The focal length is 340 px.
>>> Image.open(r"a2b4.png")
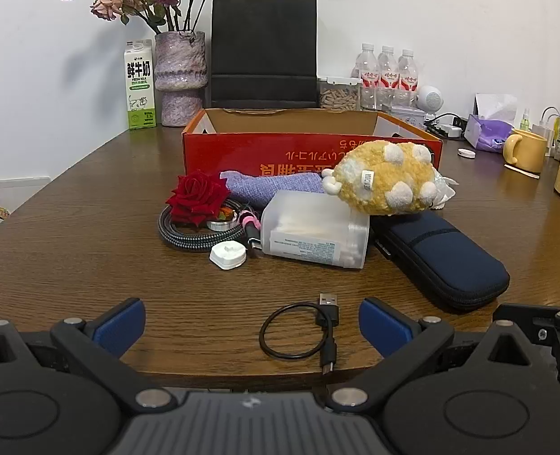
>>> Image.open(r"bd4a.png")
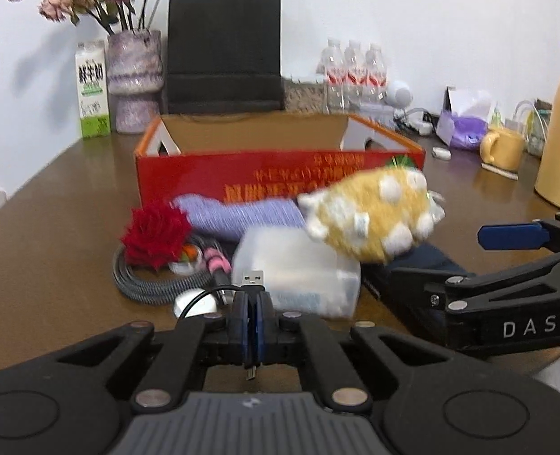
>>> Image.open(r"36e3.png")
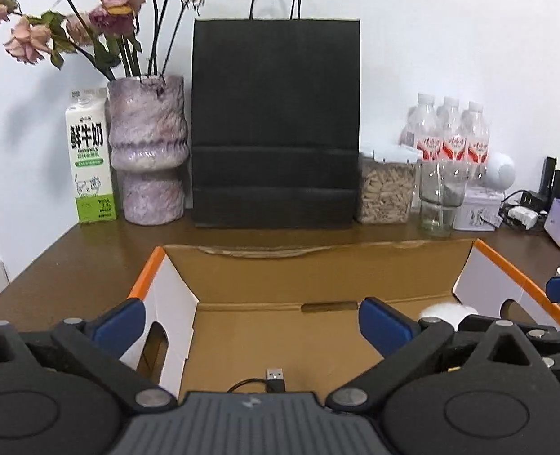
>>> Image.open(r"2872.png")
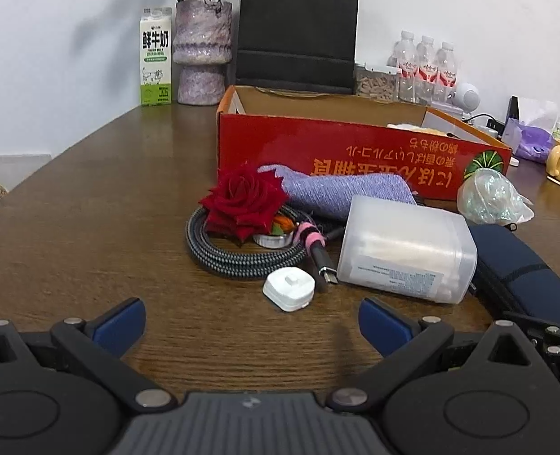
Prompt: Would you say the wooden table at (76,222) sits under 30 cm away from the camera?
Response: Yes

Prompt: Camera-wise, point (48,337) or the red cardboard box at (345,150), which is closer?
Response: Point (48,337)

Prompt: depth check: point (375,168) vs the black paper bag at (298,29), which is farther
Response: The black paper bag at (298,29)

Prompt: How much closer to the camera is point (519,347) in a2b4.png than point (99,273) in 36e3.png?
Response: 30.5 cm

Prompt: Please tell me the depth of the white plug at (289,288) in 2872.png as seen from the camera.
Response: 18.9 cm

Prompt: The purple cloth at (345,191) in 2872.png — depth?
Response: 24.3 cm

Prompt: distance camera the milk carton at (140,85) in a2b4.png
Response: 73.6 cm

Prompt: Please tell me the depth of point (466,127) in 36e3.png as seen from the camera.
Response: 57.7 cm

